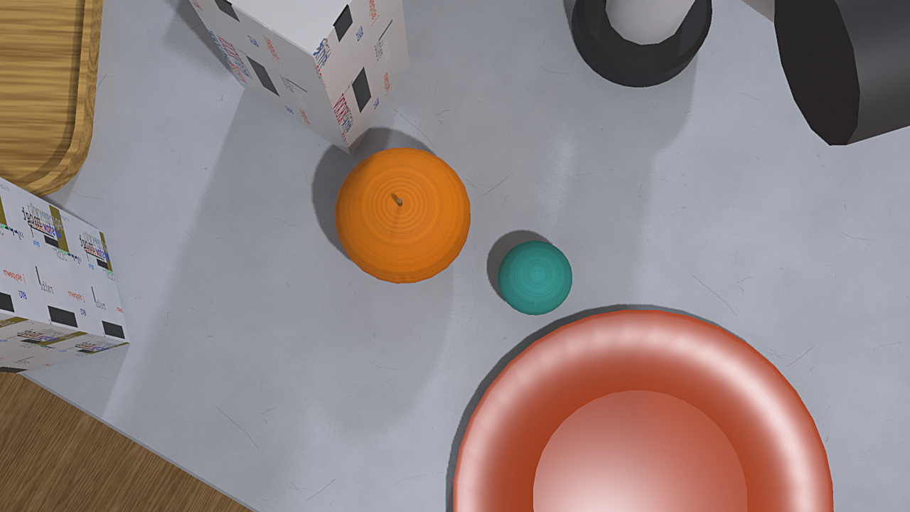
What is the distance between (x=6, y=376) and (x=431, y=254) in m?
0.837

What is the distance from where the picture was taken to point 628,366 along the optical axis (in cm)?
67.6

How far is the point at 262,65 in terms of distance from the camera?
0.600 meters

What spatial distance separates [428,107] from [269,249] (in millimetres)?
128

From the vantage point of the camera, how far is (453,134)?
704 mm

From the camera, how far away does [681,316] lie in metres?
0.674

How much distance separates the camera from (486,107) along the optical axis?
706 millimetres

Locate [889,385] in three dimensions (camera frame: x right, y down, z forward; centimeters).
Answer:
(25.4, 7.6, 68.4)

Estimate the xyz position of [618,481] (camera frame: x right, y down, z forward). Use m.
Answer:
(0.094, 0.129, 0.672)

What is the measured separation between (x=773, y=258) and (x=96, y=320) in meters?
0.388

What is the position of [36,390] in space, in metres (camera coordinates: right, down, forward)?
(-0.465, 0.150, 1.300)

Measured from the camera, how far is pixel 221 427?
0.680m

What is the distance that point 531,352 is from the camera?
0.671 meters

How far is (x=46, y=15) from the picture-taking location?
2.330ft

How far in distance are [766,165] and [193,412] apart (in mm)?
369

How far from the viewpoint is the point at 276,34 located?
1.679 ft

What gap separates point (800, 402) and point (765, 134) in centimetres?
16.1

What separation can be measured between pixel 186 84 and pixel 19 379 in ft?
2.354
